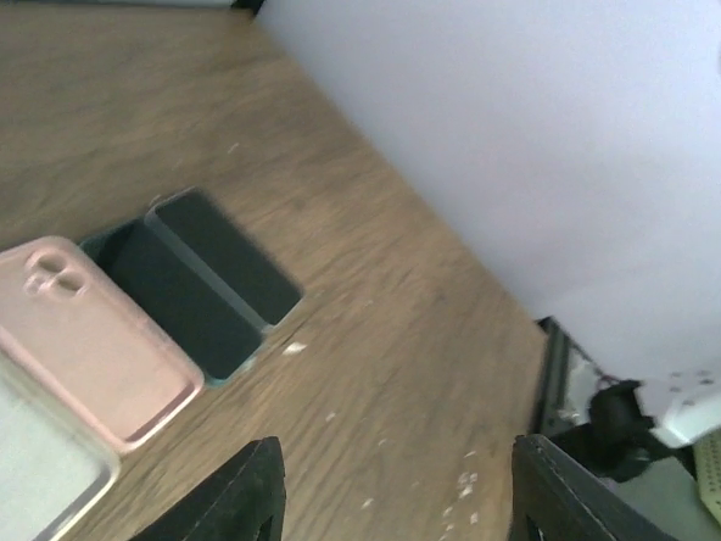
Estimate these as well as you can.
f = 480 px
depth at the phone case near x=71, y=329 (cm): 31.6
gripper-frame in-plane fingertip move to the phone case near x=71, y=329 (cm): 21.7 left / 8.4 down
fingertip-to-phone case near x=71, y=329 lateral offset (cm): 21.7 left
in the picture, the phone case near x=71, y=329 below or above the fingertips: above
